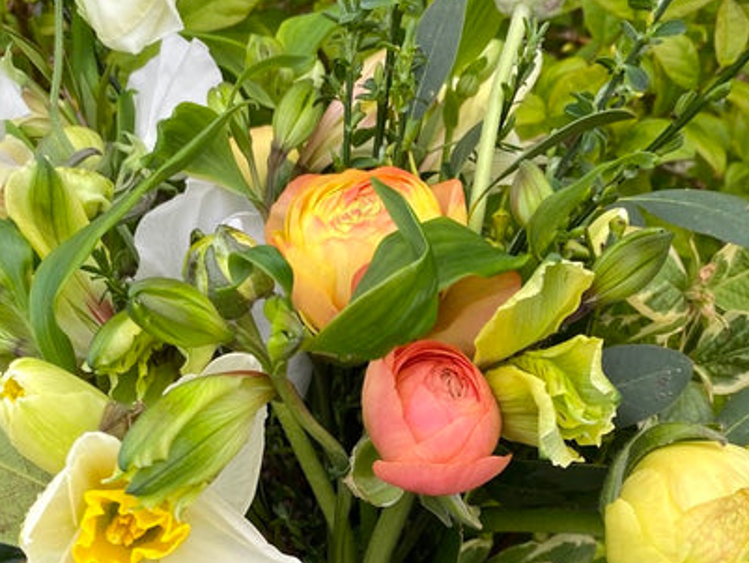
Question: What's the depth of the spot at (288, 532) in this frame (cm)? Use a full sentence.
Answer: The spot at (288, 532) is at a depth of 50.7 cm.

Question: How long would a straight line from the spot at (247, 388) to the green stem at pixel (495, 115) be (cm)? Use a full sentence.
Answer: Measured point to point, the spot at (247, 388) and the green stem at pixel (495, 115) are 10.2 cm apart.

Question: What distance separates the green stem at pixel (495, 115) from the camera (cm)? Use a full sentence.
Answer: The green stem at pixel (495, 115) appears at a camera distance of 42.0 cm.

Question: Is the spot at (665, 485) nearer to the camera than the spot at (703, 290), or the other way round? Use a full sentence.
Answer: In this photo, of the spot at (703, 290) and the spot at (665, 485), the one closer to the camera is the spot at (665, 485).

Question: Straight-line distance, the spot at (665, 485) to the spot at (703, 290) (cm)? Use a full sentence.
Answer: The estimated distance from the spot at (703, 290) to the spot at (665, 485) is 9.5 cm.

